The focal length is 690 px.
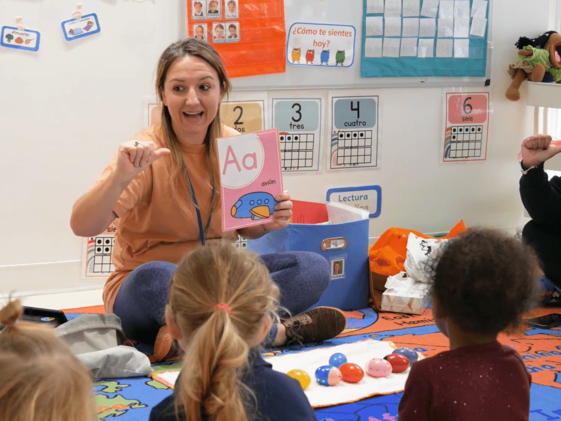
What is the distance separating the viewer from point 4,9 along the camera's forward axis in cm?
263

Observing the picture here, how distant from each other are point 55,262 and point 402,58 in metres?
1.86

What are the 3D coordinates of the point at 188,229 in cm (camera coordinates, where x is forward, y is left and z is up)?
(217, 29, -6)

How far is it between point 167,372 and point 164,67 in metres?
0.92

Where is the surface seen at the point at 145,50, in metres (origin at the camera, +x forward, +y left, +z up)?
(2.87, 0.56, 0.67)

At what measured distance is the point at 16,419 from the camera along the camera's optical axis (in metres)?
0.81

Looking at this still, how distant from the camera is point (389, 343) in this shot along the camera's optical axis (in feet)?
7.30

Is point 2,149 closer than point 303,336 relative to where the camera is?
No

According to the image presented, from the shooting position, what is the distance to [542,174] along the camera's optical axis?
263 centimetres

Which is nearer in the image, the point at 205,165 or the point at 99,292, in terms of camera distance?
the point at 205,165

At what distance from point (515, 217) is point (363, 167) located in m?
1.00

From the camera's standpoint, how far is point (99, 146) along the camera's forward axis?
286 cm

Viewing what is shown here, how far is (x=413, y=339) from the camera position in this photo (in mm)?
2357

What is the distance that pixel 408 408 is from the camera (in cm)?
113

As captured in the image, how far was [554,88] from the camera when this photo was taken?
11.2ft

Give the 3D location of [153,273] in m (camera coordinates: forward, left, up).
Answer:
(1.99, 0.37, -0.18)

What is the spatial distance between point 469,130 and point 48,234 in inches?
83.7

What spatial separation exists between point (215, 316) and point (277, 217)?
44.8 inches

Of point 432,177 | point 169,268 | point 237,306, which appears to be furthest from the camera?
point 432,177

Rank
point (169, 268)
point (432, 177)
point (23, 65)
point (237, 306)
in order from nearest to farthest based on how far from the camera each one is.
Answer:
1. point (237, 306)
2. point (169, 268)
3. point (23, 65)
4. point (432, 177)

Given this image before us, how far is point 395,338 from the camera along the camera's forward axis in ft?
7.80

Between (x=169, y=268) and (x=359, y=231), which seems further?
(x=359, y=231)

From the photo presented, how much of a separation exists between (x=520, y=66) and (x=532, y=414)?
2237 millimetres
